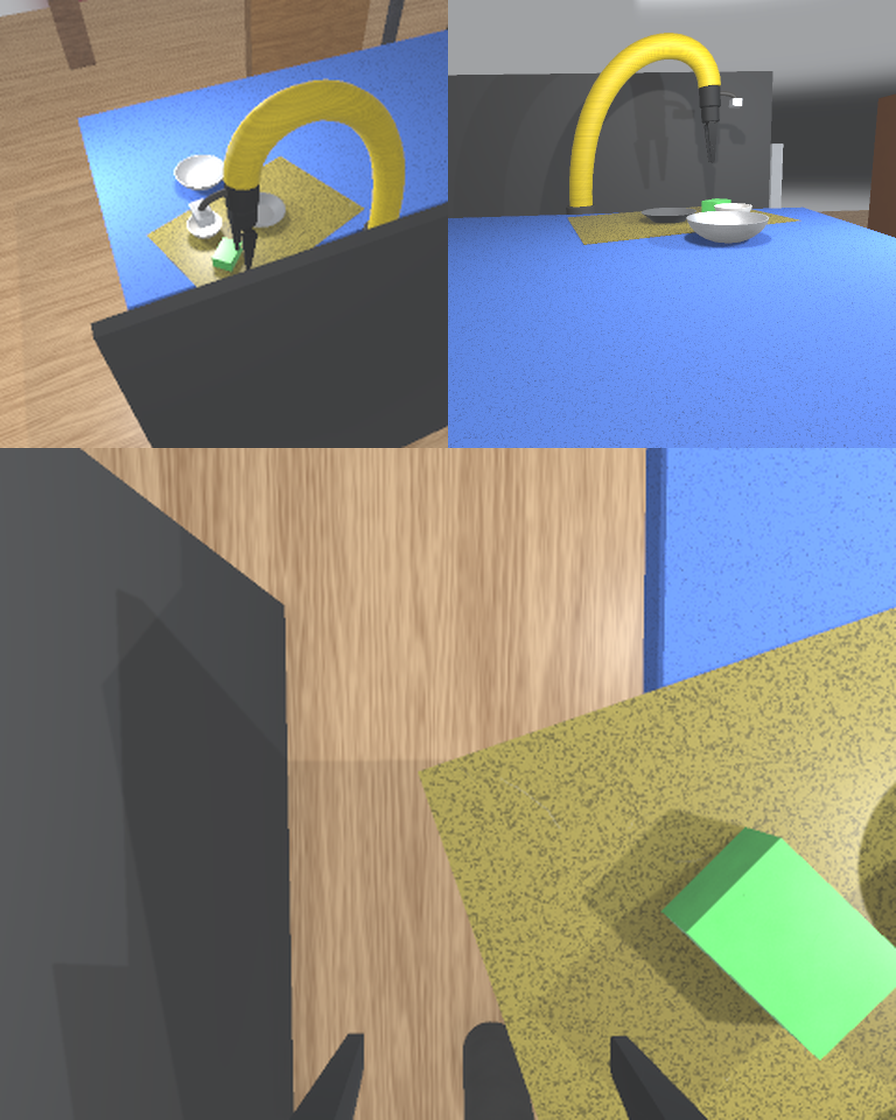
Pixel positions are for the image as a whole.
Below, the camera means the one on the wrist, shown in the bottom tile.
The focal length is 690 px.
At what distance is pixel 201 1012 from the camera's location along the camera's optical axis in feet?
2.308

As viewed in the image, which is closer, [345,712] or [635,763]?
[635,763]

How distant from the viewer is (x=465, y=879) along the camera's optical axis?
1.006 ft

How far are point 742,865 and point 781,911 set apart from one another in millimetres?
22

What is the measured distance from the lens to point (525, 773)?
0.303 metres

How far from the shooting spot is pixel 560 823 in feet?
0.998

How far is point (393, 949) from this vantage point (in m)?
1.078

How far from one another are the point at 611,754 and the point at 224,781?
1.885 feet

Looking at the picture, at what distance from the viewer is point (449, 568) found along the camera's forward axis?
1.040 meters

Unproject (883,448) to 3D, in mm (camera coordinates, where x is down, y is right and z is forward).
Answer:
(-142, 184, 293)

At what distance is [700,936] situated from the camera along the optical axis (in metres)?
0.272

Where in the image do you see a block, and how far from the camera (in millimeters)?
(788, 940), 272 millimeters

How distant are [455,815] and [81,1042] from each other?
0.354 meters

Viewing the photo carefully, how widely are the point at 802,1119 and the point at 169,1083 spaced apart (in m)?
0.533

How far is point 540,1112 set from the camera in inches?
12.31

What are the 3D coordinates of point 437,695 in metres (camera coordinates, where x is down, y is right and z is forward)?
(-0.135, -0.015, 1.052)
